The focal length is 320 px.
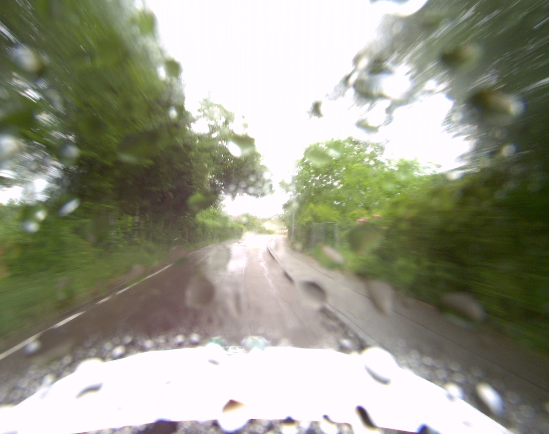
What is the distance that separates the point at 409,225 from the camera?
6.66m

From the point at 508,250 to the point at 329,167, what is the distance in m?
26.9

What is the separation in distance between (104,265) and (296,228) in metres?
16.7

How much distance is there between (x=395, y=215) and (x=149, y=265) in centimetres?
799

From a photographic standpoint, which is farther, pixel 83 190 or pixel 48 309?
pixel 83 190

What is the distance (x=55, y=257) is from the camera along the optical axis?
18.1ft

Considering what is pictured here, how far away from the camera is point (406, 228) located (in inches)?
264

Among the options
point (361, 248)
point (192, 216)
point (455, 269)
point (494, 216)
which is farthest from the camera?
point (192, 216)

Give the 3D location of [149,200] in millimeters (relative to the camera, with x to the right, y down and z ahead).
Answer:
(-5133, -678, 12268)

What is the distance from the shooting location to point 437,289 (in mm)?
5441

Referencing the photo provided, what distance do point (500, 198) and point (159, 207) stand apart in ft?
40.2

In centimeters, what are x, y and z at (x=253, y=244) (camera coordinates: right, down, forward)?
(-189, 225, 2616)

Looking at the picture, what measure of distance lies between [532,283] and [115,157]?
7.46 metres

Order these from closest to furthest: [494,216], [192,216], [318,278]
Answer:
[494,216]
[318,278]
[192,216]

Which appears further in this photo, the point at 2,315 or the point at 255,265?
the point at 255,265

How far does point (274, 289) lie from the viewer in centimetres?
777

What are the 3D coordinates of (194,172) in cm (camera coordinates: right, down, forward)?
(-323, -172, 1225)

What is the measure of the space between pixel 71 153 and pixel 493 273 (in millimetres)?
8078

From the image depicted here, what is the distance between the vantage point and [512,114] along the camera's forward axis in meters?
4.02

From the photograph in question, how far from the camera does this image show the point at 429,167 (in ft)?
12.6

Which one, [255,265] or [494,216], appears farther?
[255,265]

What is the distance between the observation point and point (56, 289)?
505 cm

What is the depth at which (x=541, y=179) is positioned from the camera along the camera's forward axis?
3939 mm
